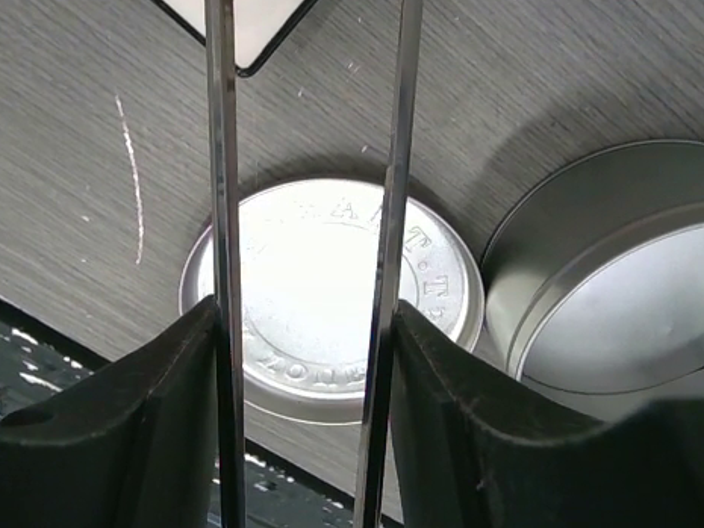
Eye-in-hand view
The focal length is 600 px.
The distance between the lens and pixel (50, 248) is 26.7 cm.
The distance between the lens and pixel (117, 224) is 26.1 cm.
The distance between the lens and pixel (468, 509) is 6.7 cm.
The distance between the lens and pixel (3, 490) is 4.6 cm.
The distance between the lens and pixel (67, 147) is 24.1 cm.
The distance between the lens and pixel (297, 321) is 29.0 cm.
